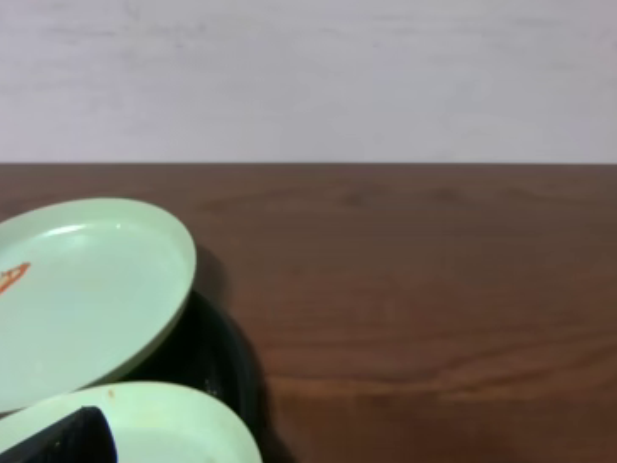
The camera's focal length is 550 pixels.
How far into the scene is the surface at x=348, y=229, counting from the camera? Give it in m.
~0.498 meters

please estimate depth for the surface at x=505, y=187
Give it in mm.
~560 millimeters

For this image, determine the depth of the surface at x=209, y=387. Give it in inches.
~12.9 inches

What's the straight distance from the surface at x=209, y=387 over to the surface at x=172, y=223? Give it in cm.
~12.5 centimeters

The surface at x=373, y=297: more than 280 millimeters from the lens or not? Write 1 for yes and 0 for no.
1

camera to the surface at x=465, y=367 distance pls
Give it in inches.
~13.4 inches

